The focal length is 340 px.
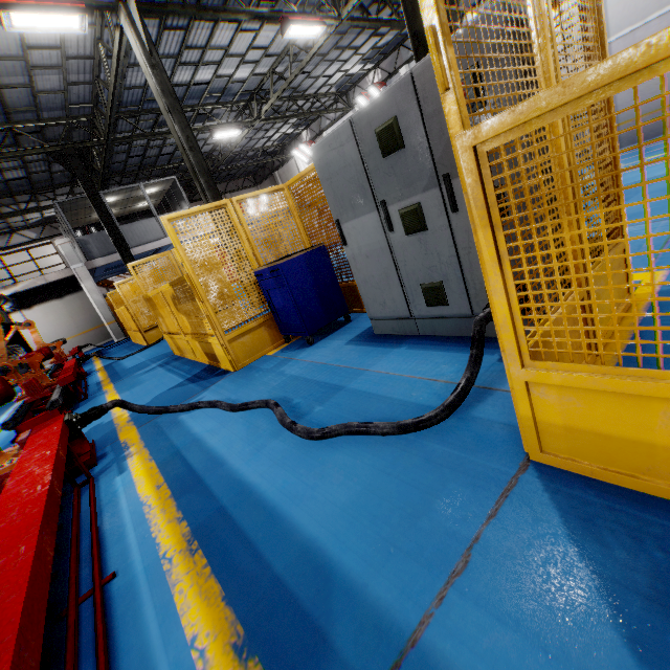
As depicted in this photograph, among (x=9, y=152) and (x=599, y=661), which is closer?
(x=599, y=661)

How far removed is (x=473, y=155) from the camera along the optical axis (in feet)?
3.95

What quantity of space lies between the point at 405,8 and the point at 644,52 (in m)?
4.12

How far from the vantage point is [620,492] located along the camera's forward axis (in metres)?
1.35

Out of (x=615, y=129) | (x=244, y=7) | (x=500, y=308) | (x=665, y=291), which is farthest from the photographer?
(x=244, y=7)

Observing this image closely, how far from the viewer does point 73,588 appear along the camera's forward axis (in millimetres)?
1913

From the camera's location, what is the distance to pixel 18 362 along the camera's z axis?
292 inches

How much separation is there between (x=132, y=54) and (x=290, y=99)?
10148mm

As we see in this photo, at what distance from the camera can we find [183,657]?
1373 mm

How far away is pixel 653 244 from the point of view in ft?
11.8

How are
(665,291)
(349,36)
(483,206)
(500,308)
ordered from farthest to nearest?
1. (349,36)
2. (665,291)
3. (500,308)
4. (483,206)

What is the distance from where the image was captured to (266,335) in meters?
5.14

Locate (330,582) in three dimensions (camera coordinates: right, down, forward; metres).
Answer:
(-0.02, 1.07, 1.44)

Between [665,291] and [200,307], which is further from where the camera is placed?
[200,307]

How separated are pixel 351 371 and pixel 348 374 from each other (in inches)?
2.4

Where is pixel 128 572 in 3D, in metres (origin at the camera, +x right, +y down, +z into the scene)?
(-1.19, 1.37, 1.94)

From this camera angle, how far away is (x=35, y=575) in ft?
4.10

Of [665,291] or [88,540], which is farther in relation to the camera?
[665,291]

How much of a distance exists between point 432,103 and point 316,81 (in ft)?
68.6

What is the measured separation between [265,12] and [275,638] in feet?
48.4

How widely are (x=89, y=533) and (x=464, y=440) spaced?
271 centimetres

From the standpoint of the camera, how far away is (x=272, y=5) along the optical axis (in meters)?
11.9

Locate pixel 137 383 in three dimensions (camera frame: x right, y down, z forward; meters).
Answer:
(-3.82, 0.94, 6.49)
